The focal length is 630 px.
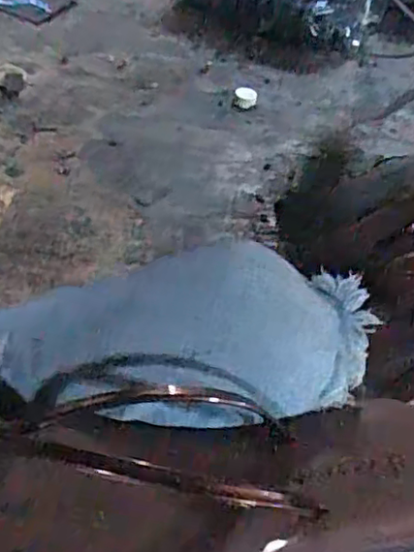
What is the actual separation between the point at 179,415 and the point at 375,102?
1.107 metres

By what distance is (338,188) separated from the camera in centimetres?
95.7

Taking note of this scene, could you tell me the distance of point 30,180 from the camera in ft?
3.172

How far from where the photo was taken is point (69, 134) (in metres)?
1.051

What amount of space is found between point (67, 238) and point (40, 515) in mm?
666

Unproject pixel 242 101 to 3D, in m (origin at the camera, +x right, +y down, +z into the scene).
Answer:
(0.068, -0.326, 1.167)

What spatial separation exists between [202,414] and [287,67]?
3.914 feet

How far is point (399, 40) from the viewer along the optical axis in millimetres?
1317

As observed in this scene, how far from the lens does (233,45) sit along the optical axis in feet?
4.318

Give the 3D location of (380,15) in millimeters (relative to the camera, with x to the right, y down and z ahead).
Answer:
(362, -545, 1300)

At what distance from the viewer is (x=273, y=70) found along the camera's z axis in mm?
1268

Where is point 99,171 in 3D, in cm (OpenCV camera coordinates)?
(-17.0, -16.7, 101.0)

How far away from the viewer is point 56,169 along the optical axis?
99.7cm

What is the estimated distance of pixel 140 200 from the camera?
38.44 inches

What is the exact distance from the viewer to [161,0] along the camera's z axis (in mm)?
1375
